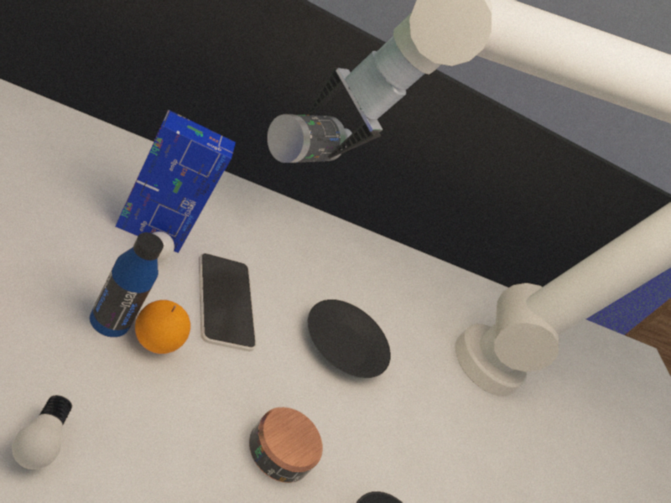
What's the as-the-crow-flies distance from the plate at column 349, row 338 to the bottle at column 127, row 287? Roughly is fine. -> Approx. 15 inches.
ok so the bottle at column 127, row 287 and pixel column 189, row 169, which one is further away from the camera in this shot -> Pixel column 189, row 169.
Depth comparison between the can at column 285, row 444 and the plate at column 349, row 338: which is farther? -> The plate.
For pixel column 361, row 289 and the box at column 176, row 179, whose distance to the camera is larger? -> Pixel column 361, row 289.
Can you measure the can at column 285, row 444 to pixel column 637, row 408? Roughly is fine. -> Approx. 33 inches.
